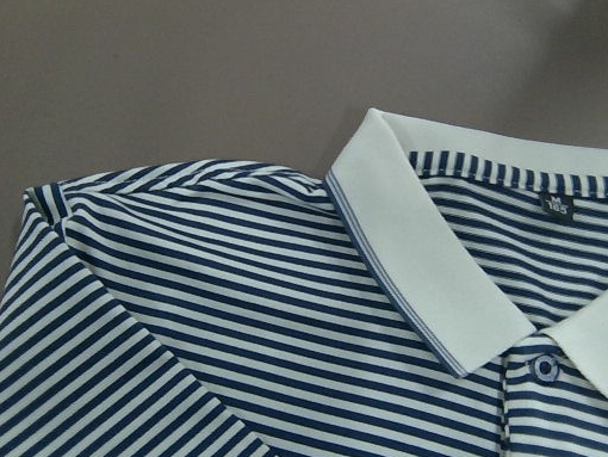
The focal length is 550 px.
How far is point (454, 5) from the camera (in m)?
0.296
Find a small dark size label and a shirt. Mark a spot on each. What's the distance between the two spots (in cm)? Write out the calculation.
Small dark size label: at (558, 204), depth ≈ 24.3 cm
Shirt: at (439, 329), depth ≈ 21.8 cm
Gap in the image plane ≈ 7.7 cm
Depth gap = 24.3 - 21.8 = 2.5 cm
Distance = √(gap in the image plane² + depth gap²) = √(7.7² + 2.5²) = 8.1 cm
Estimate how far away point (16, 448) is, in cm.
19.8
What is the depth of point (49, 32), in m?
0.277
